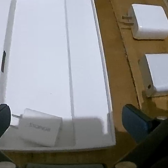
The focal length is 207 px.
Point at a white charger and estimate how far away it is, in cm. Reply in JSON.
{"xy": [39, 129], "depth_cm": 19.8}
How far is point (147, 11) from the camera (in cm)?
27.9
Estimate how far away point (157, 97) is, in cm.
24.3
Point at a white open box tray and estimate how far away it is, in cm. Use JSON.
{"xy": [84, 43], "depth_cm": 24.5}
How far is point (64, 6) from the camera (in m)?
0.319
